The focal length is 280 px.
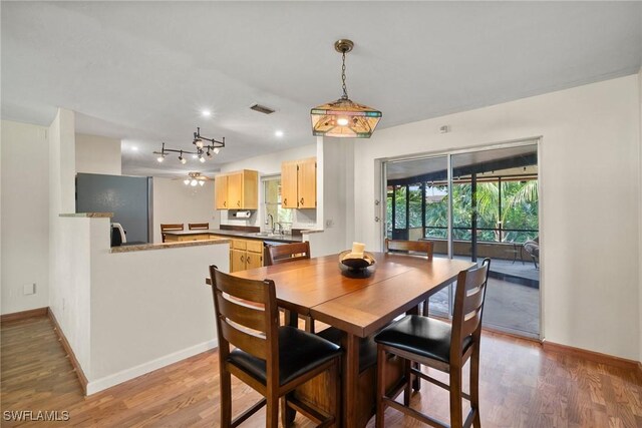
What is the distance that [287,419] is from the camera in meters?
1.72

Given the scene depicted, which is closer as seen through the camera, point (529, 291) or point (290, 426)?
point (290, 426)

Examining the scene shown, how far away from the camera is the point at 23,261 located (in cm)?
350

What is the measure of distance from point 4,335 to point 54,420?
2.05 meters

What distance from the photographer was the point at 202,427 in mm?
1735

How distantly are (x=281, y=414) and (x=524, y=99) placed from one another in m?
3.46

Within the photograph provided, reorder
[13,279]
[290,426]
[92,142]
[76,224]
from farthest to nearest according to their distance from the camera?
[92,142] → [13,279] → [76,224] → [290,426]

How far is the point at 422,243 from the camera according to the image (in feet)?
8.30

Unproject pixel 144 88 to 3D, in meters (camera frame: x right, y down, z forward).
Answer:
(-1.61, -1.15, 2.61)

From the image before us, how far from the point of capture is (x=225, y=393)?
145 cm

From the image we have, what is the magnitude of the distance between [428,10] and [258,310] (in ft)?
6.00

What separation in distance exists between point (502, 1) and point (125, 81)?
2.83 metres

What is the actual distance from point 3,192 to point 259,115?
3.19 metres

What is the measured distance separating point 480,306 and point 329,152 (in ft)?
9.64

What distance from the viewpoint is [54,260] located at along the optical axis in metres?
3.32

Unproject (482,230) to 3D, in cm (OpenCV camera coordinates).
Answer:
(187, 19, 330)

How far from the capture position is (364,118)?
188 centimetres

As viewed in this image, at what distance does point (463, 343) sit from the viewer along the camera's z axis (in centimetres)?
148

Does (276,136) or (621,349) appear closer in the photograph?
(621,349)

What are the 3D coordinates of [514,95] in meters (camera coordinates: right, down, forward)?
(1.89, -1.16, 2.79)

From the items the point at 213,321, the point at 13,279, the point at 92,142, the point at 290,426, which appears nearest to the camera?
the point at 290,426

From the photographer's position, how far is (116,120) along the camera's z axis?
137 inches

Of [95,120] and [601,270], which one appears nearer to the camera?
[601,270]
